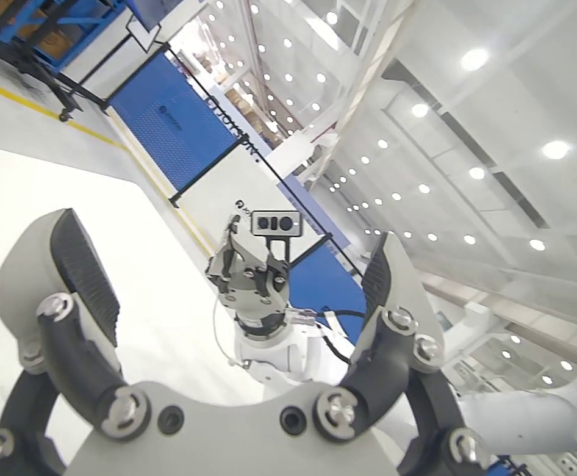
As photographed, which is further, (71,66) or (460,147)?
(460,147)

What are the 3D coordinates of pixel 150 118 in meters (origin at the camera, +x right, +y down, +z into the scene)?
(-1.639, -1.439, 3.205)

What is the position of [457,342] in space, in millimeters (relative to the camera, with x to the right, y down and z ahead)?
(2841, 1764, 5447)

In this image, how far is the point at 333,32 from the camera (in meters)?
4.822

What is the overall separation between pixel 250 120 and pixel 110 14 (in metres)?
4.127

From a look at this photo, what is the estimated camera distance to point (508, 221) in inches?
193.26

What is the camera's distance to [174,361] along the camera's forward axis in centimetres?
42.4

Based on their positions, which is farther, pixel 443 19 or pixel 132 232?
pixel 443 19

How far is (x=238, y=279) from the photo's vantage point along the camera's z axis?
0.929ft

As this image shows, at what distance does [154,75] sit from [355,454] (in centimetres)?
400.8

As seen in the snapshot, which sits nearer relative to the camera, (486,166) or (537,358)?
(486,166)

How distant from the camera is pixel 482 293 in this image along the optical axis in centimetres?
591.5

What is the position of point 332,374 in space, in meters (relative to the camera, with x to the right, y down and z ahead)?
(0.052, 0.164, 0.372)

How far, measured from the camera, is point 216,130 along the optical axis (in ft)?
10.669

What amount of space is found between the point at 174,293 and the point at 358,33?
522.6cm

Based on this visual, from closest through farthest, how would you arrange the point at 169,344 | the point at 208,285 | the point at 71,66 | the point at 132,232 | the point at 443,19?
the point at 169,344 → the point at 132,232 → the point at 208,285 → the point at 71,66 → the point at 443,19

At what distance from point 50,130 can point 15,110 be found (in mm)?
269

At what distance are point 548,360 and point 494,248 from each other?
2.070 meters

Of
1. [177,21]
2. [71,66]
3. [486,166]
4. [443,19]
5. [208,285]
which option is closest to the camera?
[208,285]

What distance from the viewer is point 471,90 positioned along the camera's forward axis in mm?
3920

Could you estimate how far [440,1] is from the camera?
3417mm

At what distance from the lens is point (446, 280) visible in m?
6.738

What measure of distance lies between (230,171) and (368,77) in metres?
2.938
